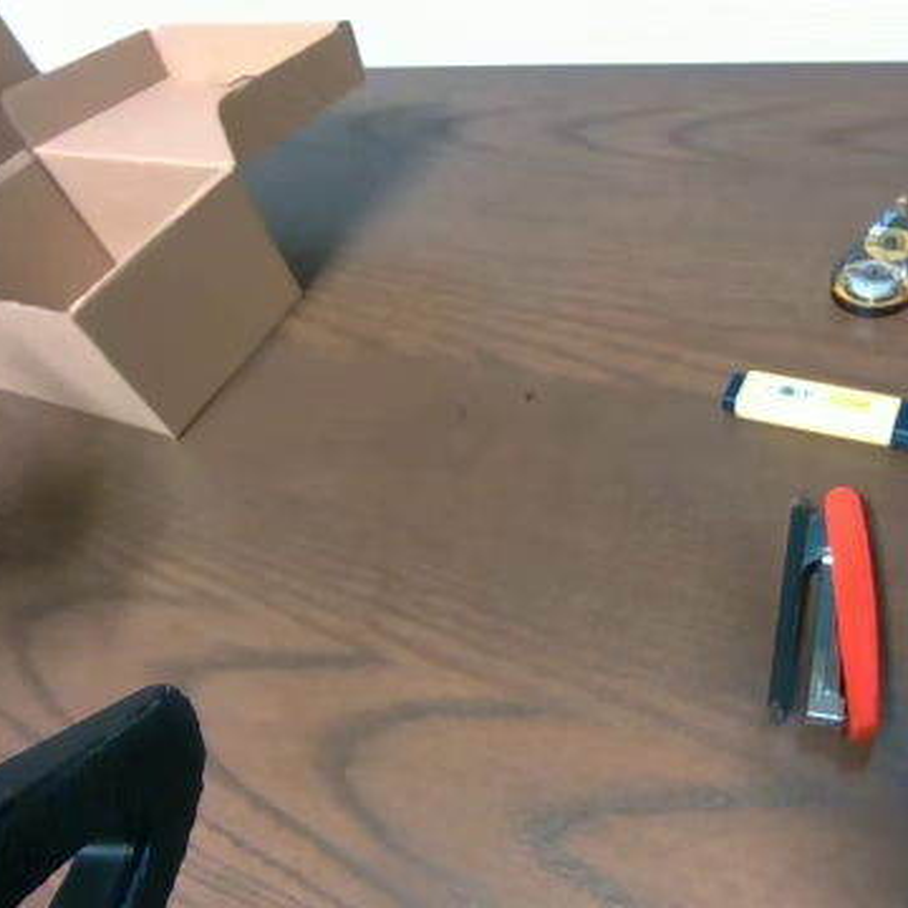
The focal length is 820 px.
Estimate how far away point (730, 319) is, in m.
0.460
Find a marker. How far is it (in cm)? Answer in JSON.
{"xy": [803, 404], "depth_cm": 39.3}
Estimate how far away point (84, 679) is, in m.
0.391
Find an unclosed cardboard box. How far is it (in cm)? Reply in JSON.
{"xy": [109, 293], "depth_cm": 42.5}
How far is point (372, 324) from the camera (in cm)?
52.2
